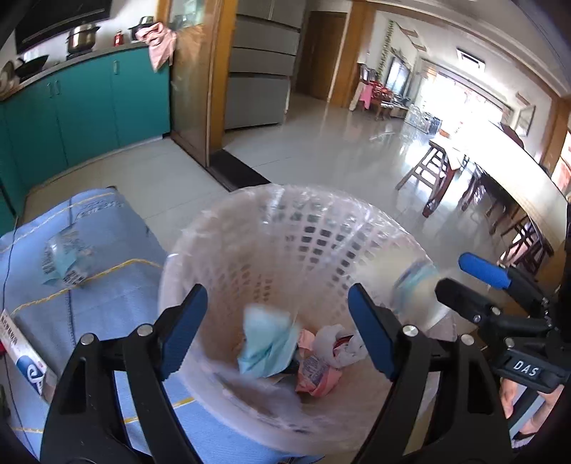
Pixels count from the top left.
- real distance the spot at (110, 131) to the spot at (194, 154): 0.657m.
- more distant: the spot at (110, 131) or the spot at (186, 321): The spot at (110, 131).
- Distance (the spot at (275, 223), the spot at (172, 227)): 0.689m.
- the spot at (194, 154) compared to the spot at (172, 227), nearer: The spot at (172, 227).
